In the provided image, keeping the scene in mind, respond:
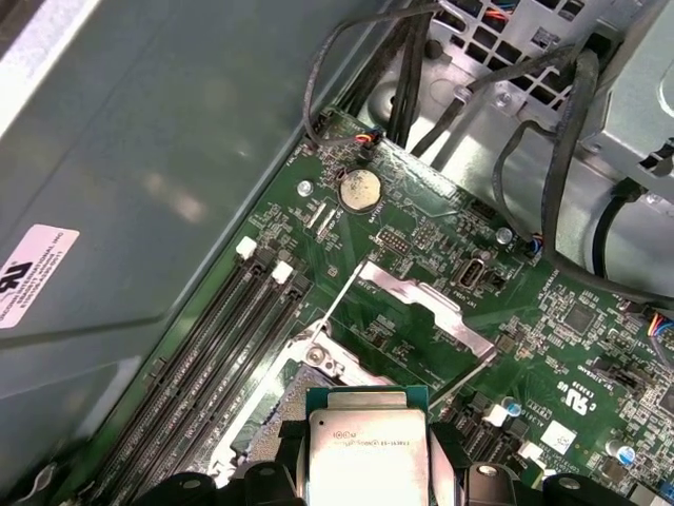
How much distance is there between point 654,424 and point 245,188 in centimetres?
22.3

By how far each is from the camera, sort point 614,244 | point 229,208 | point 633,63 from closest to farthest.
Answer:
1. point 633,63
2. point 229,208
3. point 614,244

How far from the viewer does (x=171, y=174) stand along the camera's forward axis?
13.0cm

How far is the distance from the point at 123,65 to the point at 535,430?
8.54 inches

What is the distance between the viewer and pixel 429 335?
0.203m

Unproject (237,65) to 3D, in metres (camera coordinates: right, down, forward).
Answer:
(-0.030, -0.059, 0.126)

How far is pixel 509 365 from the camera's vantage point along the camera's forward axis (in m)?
0.200

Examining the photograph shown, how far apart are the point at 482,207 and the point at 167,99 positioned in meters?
0.151

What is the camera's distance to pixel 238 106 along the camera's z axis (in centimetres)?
14.2

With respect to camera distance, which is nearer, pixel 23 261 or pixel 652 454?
pixel 23 261

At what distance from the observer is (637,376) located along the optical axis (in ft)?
0.648

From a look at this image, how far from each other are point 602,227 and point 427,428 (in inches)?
5.45

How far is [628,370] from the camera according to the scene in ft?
0.643

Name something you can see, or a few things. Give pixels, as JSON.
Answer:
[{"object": "cpu cover", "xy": [427, 302]}]

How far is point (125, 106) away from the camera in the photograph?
9.4 cm

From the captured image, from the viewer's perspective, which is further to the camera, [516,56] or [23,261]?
[516,56]

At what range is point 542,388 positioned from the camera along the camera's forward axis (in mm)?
199

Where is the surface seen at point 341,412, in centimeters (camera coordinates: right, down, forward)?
(0.2, 5.5, 15.1)
